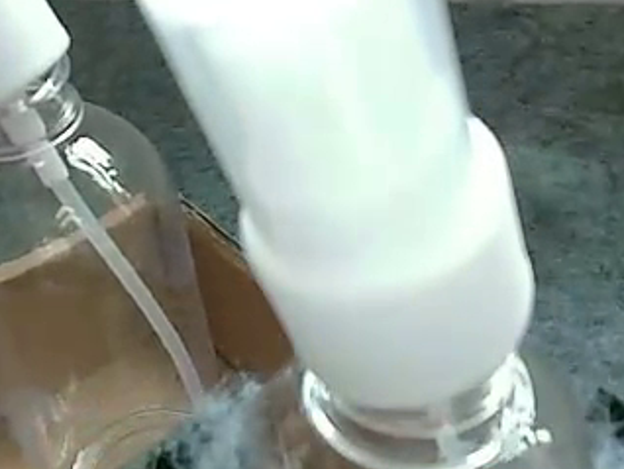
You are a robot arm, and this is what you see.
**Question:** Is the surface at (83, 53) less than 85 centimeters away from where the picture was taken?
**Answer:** Yes.

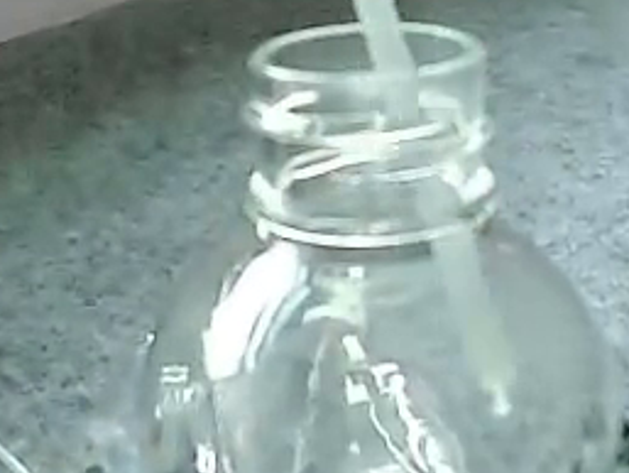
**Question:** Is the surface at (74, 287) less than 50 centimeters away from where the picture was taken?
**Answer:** Yes.

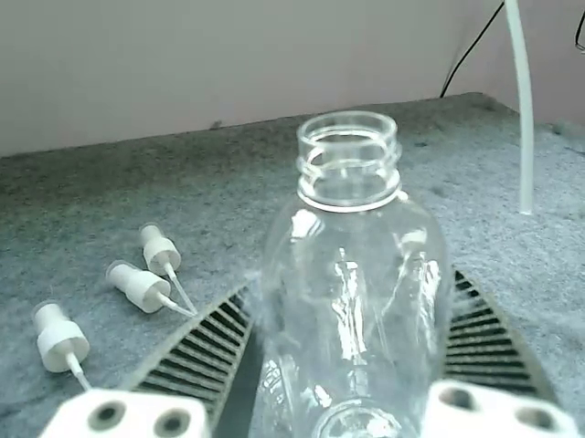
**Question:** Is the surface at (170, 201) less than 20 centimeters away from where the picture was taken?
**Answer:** No.

